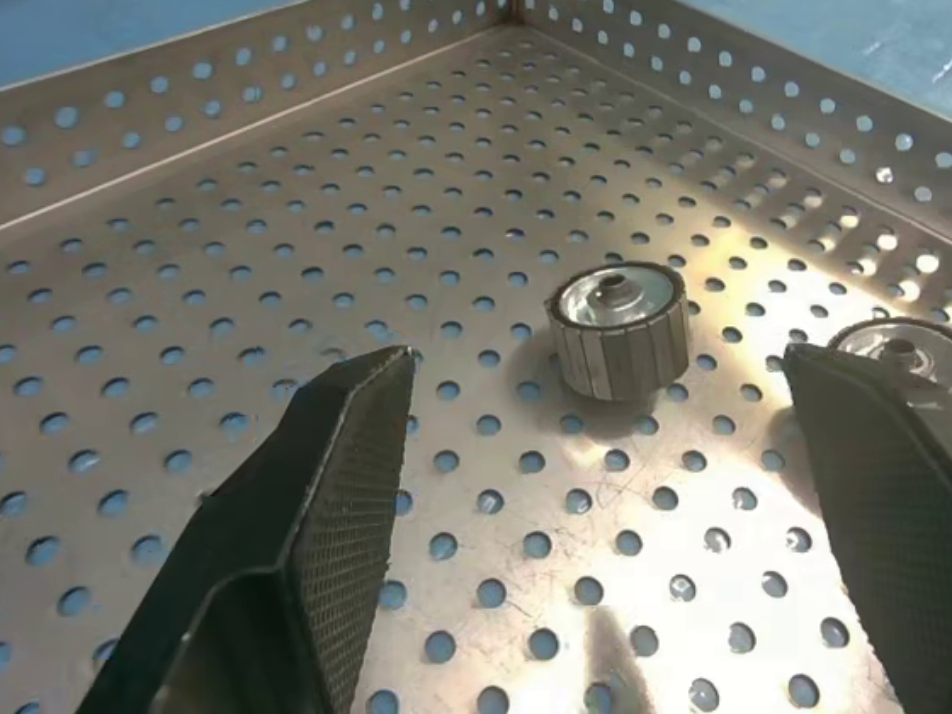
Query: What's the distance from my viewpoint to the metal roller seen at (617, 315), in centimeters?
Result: 16.9 cm
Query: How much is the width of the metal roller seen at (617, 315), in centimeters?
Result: 3.3 cm
